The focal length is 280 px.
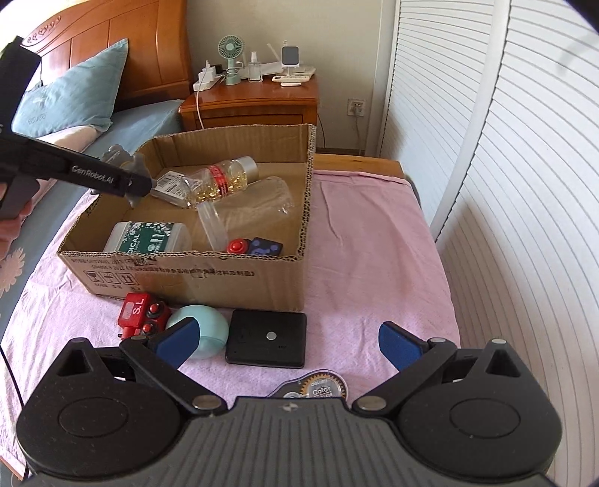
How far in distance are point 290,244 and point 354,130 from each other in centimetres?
118.8

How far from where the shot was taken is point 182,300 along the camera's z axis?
247 mm

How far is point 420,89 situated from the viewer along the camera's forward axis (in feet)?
2.339

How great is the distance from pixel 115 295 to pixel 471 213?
1.989 feet

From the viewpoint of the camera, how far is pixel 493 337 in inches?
14.88

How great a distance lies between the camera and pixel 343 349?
23.0 centimetres

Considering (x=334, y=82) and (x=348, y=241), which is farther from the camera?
(x=334, y=82)

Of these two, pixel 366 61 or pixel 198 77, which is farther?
pixel 366 61

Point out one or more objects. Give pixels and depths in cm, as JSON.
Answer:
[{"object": "pink cloth", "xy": [374, 262], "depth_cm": 28.8}, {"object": "correction-tape dispenser", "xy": [312, 385], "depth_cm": 20.2}]

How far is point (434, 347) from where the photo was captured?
8.1 cm

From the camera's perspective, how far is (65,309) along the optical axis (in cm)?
25.7

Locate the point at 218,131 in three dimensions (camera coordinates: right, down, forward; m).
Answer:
(-0.104, -0.182, 0.364)

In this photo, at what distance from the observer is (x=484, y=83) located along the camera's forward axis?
34.4 centimetres

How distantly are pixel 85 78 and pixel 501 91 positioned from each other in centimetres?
126.4

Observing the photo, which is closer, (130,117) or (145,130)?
(145,130)

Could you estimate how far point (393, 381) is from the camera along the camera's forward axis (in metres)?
0.064

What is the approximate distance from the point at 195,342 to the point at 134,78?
4.017 feet

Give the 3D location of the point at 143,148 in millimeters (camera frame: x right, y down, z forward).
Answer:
(-217, -162, 350)
